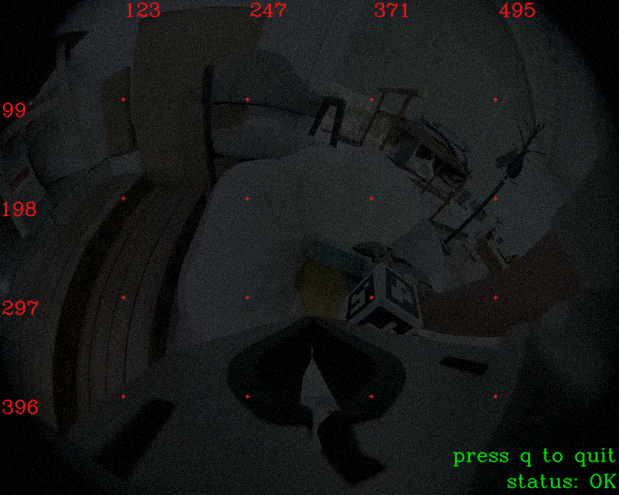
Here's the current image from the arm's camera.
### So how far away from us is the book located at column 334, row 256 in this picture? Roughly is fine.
The depth at the book located at column 334, row 256 is 281 mm.

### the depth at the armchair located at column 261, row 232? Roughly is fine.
Relative to the camera, the armchair located at column 261, row 232 sits at a depth of 288 mm.

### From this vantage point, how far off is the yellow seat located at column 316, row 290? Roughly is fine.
From the lens, the yellow seat located at column 316, row 290 is about 358 mm away.

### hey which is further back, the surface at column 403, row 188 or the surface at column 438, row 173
When the surface at column 403, row 188 and the surface at column 438, row 173 are compared by camera distance, the farther is the surface at column 438, row 173.

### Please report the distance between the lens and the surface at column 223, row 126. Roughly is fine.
The depth of the surface at column 223, row 126 is 527 mm.

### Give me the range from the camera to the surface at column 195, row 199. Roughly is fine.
Along the camera's viewing axis, the surface at column 195, row 199 is 591 mm out.

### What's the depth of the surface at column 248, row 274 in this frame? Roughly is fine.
The distance between the lens and the surface at column 248, row 274 is 259 mm.

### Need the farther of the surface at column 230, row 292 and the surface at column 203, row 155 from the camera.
For the surface at column 230, row 292 versus the surface at column 203, row 155, the deeper object is the surface at column 203, row 155.

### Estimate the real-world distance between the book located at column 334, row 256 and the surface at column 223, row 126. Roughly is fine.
A string stretched from the book located at column 334, row 256 to the surface at column 223, row 126 would measure 818 mm.

